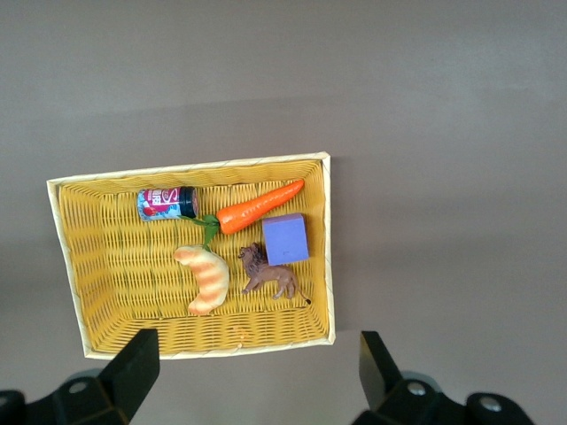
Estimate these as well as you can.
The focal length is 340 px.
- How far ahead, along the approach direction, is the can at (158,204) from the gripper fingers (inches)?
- about 13.1 in
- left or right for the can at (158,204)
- left
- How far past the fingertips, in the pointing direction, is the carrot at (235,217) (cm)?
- about 34.8 cm
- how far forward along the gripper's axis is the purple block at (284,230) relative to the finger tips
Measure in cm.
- about 33.0 cm
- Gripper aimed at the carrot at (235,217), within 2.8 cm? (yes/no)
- no
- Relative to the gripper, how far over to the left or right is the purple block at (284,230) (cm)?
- 1.3 cm to the right
